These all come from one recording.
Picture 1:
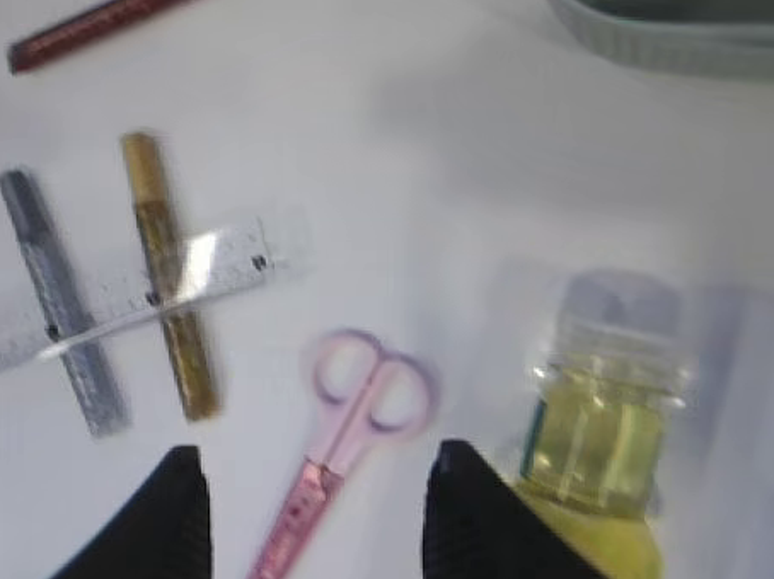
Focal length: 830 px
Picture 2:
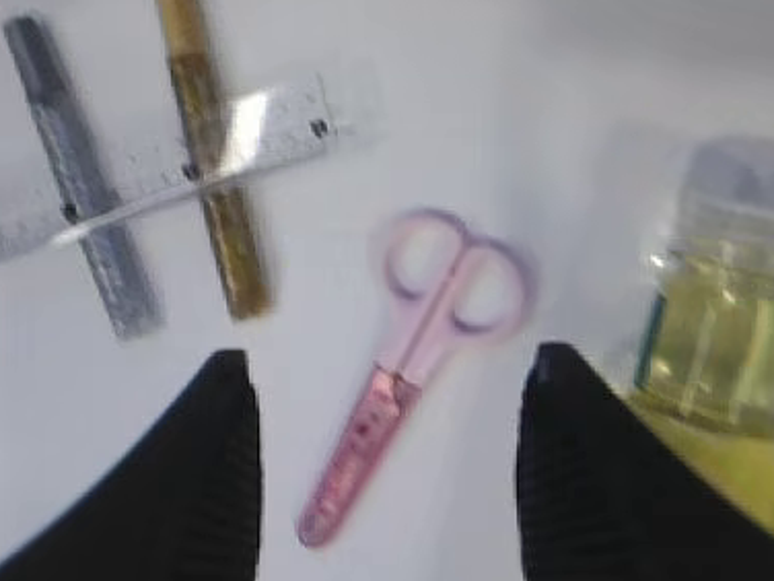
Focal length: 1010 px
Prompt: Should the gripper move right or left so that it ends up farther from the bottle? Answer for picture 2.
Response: left

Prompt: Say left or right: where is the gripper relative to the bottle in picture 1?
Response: left

